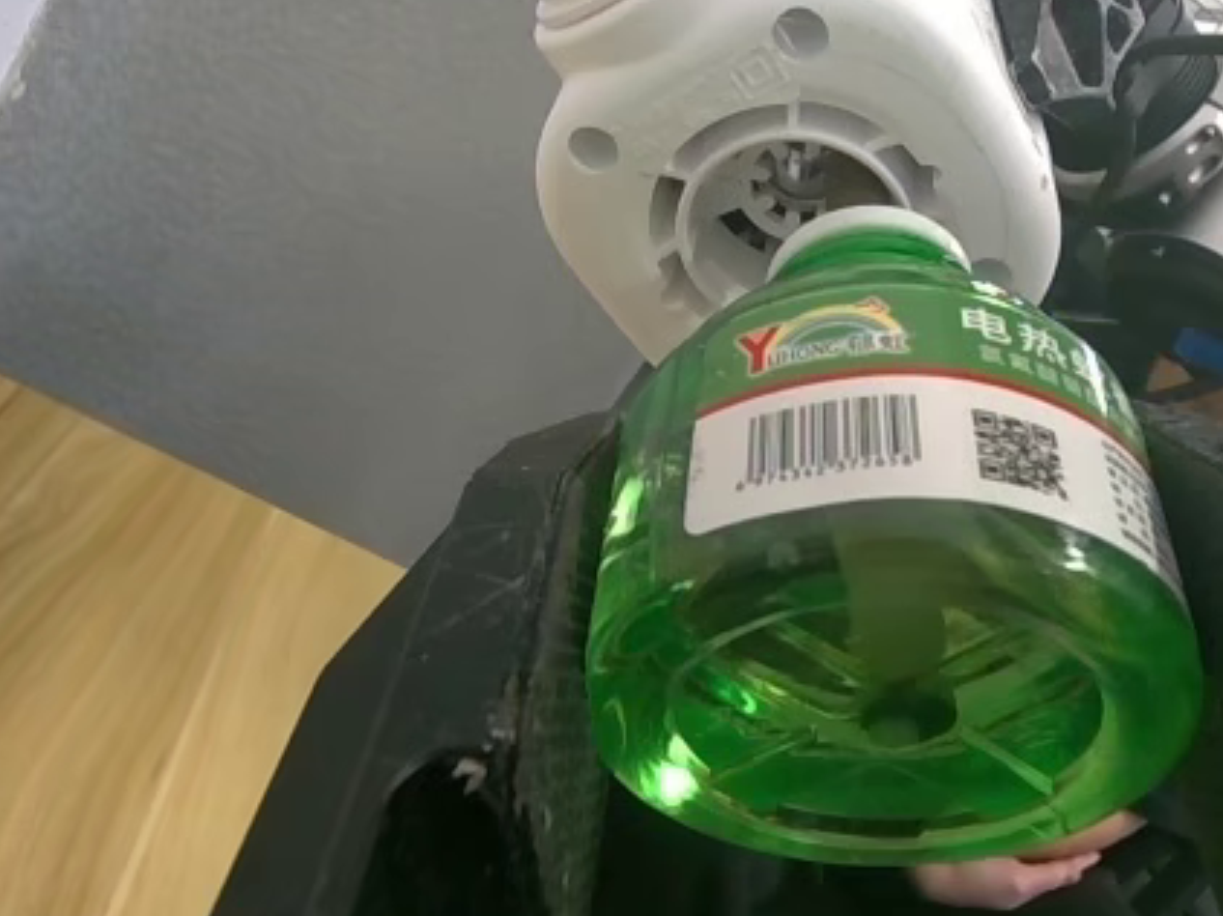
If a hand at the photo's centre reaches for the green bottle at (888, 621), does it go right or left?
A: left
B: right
B
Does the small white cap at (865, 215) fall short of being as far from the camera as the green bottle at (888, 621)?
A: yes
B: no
B
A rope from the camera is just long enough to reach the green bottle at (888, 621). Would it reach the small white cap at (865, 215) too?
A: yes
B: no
B
